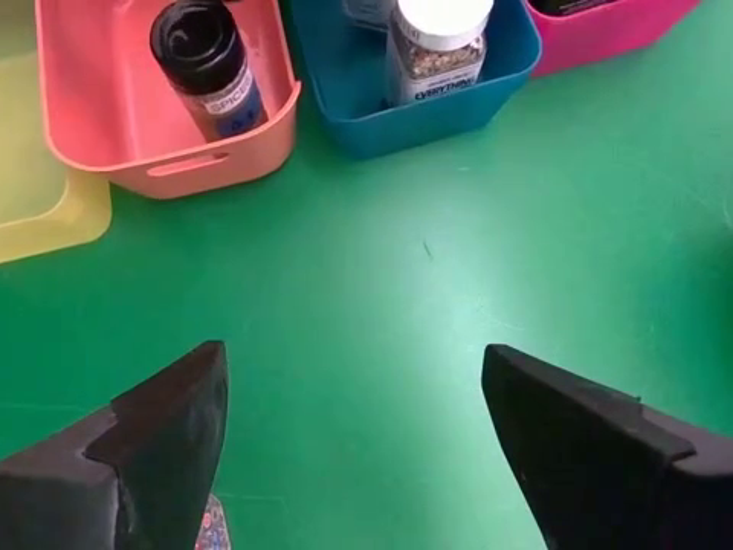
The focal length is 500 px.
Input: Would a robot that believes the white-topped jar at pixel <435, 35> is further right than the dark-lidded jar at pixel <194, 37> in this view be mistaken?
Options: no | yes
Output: no
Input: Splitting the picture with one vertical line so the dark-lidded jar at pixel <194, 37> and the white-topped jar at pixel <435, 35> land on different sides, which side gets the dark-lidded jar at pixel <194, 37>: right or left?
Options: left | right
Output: left
